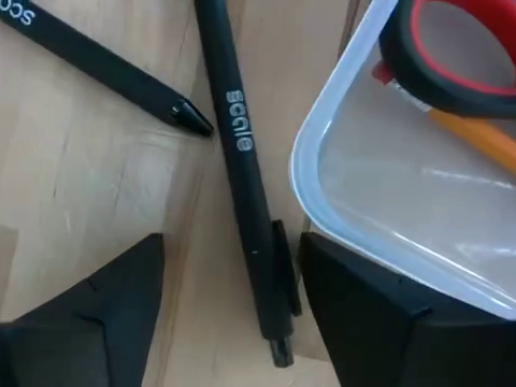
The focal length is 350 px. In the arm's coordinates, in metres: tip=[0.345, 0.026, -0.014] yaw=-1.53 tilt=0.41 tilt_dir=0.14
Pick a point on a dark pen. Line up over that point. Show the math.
Dark pen: pixel (240, 161)
Going straight down, the gripper lands at: (240, 252)
Error right in the picture ≈ -0.001 m
Error up in the picture ≈ 0.026 m
Picture right, in the arm's axes = (cos(yaw), sin(yaw)) = (cos(-1.53), sin(-1.53)) = (0.041, -0.999)
Picture up, in the arm's axes = (-sin(yaw), cos(yaw)) = (0.999, 0.041)
Move = error right × picture right + error up × picture up = -0.001 × (0.041, -0.999) + 0.026 × (0.999, 0.041) = (0.026, 0.002) m
Target = tip + move = (0.345, 0.026) + (0.026, 0.002) = (0.371, 0.028) m
Distance to move = √(0.026² + 0.002²) = 0.026 m
Lined up before moving (within 0.02 m)? 0.026 ≥ 0.02, so no
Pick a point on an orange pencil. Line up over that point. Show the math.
Orange pencil: pixel (495, 145)
Going straight down, the gripper lands at: (240, 252)
Error right in the picture ≈ 0.071 m
Error up in the picture ≈ 0.031 m
Picture right, in the arm's axes = (cos(yaw), sin(yaw)) = (cos(-1.53), sin(-1.53)) = (0.041, -0.999)
Picture up, in the arm's axes = (-sin(yaw), cos(yaw)) = (0.999, 0.041)
Move = error right × picture right + error up × picture up = 0.071 × (0.041, -0.999) + 0.031 × (0.999, 0.041) = (0.034, -0.070) m
Target = tip + move = (0.345, 0.026) + (0.034, -0.070) = (0.379, -0.044) m
Distance to move = √(0.034² + (-0.070)²) = 0.078 m
Lined up before moving (within 0.02 m)? 0.078 ≥ 0.02, so no
